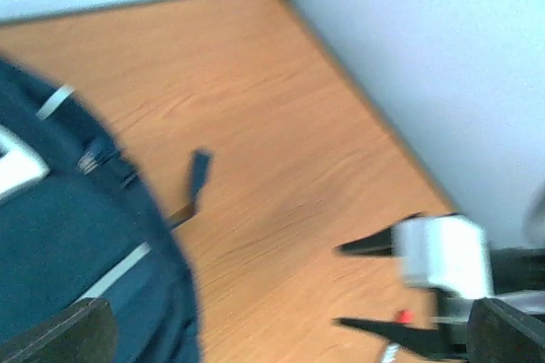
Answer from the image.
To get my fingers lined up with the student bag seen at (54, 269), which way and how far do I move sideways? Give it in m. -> Maybe 0.186 m to the left.
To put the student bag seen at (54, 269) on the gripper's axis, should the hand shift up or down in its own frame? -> You'd move down.
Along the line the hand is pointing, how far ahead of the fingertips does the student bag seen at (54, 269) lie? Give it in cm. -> Still 17.3 cm.
